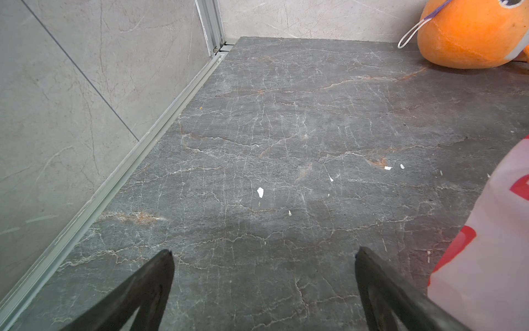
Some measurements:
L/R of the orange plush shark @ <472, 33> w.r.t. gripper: Right
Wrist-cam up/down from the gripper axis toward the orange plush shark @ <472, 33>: Up
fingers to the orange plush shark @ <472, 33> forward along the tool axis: 19.4 cm
